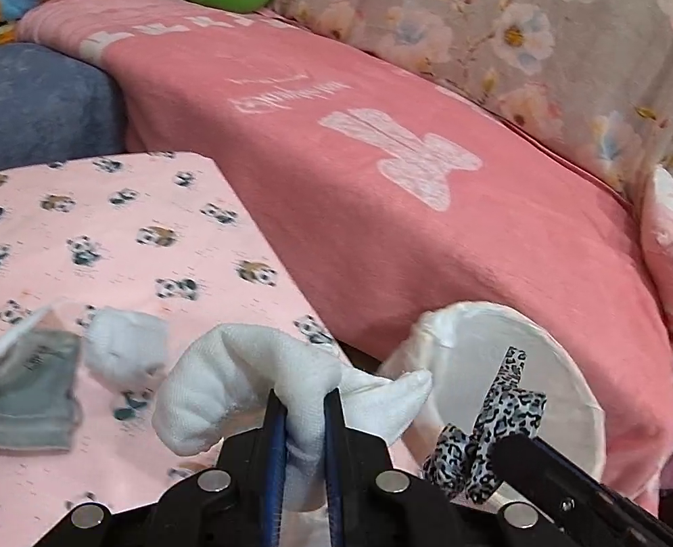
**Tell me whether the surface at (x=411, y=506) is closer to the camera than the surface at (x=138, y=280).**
yes

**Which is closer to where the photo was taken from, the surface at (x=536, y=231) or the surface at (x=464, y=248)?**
the surface at (x=464, y=248)

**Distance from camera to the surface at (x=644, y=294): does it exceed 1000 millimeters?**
no

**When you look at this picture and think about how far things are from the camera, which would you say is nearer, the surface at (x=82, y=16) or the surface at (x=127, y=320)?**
the surface at (x=127, y=320)

